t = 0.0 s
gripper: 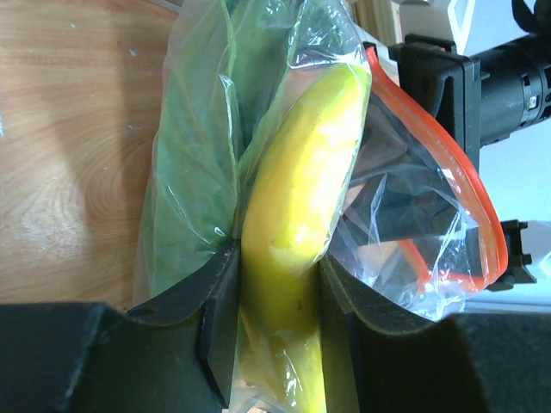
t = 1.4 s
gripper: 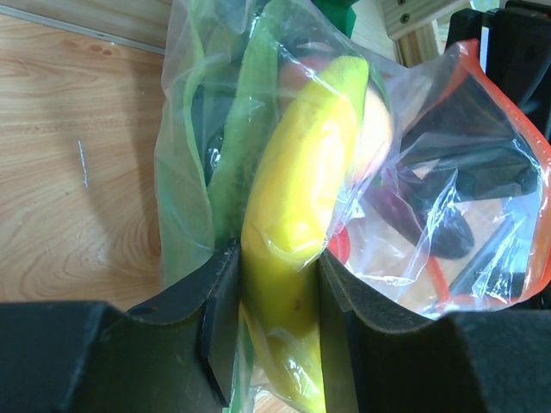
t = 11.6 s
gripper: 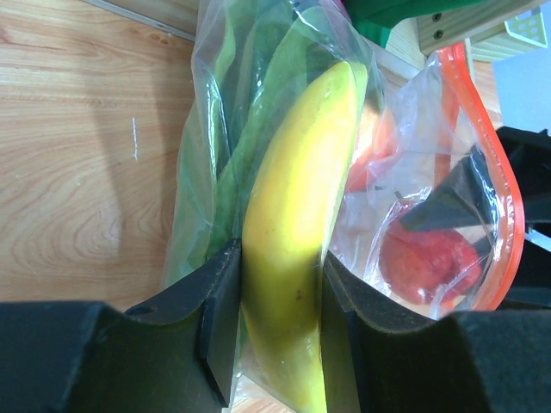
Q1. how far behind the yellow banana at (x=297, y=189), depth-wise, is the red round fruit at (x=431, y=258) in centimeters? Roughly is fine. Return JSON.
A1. {"answer_cm": 7}

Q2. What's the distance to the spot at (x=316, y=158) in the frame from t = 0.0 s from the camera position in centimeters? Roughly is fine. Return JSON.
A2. {"answer_cm": 12}

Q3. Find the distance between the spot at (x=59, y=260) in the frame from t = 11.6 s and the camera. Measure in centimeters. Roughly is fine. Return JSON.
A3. {"answer_cm": 15}

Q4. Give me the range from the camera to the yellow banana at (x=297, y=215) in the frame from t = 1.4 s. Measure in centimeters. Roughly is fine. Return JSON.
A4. {"answer_cm": 12}

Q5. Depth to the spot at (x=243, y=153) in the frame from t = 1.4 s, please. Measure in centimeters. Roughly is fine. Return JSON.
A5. {"answer_cm": 14}

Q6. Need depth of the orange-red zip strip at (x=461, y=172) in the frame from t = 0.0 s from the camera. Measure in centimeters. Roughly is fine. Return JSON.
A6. {"answer_cm": 17}

